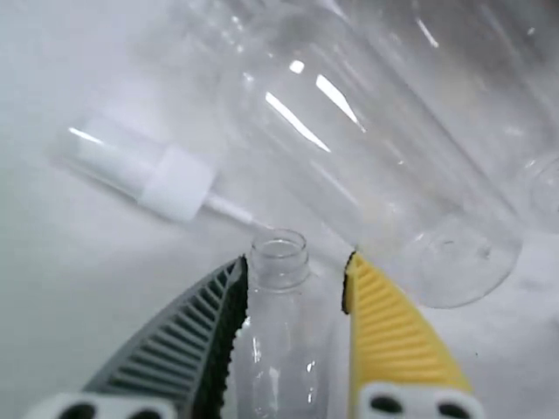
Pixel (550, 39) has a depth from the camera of 5.2 inches.
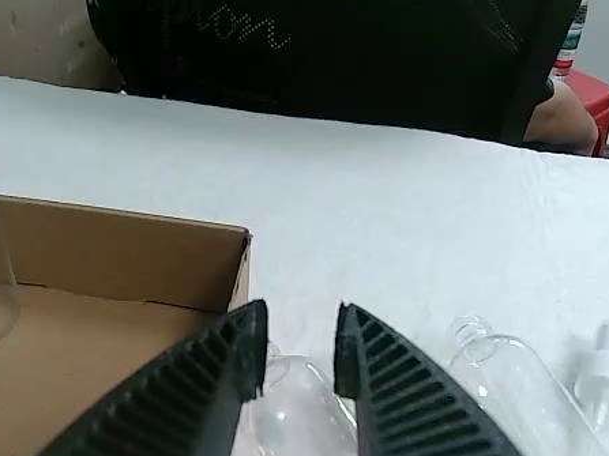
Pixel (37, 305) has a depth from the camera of 11.4 inches.
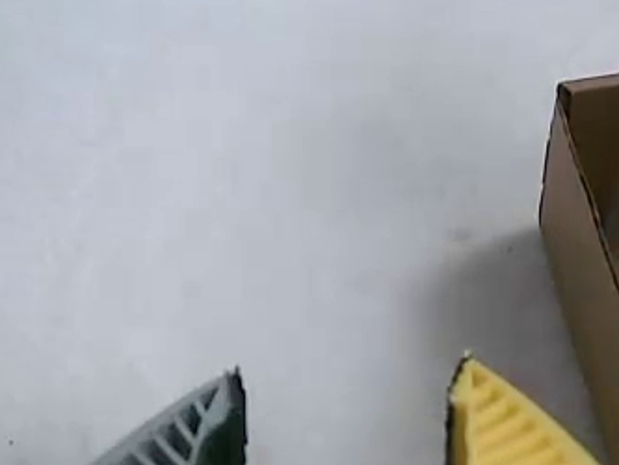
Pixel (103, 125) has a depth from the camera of 12.1 inches.
